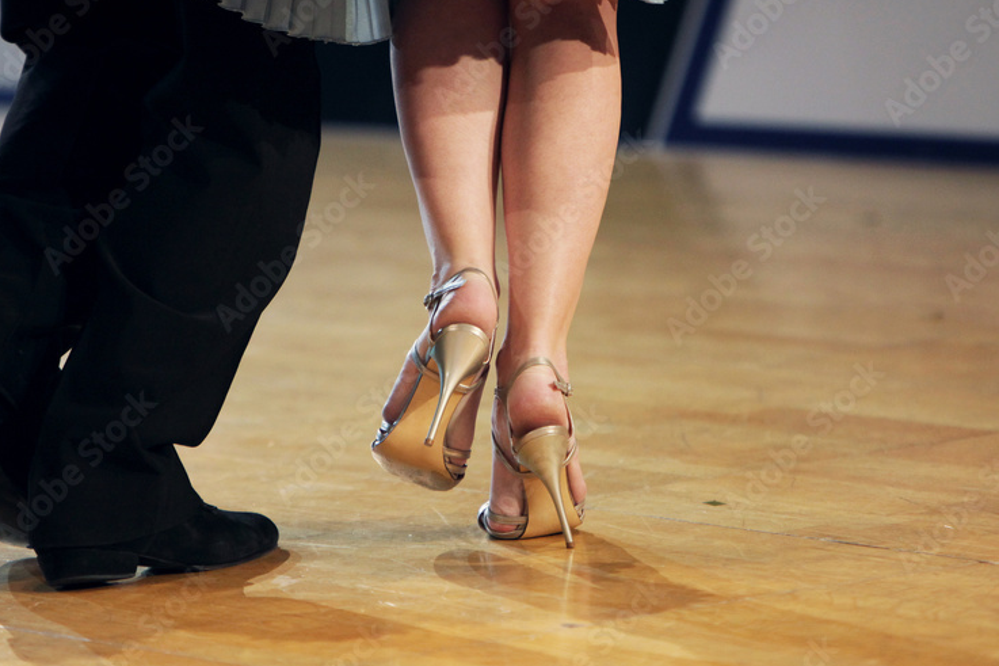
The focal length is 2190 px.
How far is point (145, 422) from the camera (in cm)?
185.0
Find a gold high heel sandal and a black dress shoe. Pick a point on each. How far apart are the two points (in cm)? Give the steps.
Gold high heel sandal: at (435, 398), depth ~ 193.3 cm
Black dress shoe: at (164, 550), depth ~ 188.7 cm
Difference across the image ~ 26.6 cm
Depth difference = 193.3 - 188.7 = 4.6 cm
Straight-line distance = sqrt(difference across the image**2 + depth difference**2) = sqrt(26.6**2 + 4.6**2) = 27.0 cm
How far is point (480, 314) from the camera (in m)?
1.94
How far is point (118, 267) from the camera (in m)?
1.86
